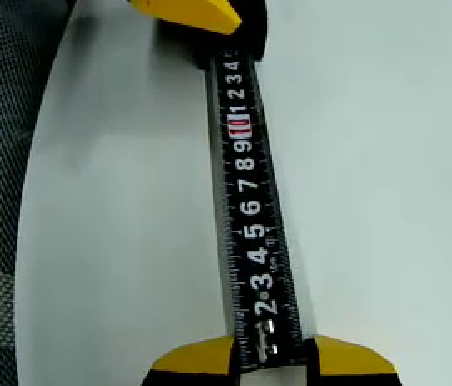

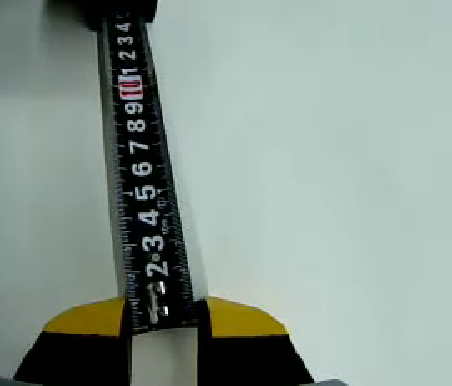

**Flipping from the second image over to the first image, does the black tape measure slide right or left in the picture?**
right

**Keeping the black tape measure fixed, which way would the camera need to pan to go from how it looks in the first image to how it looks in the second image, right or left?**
right

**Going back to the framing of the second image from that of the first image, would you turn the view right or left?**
right

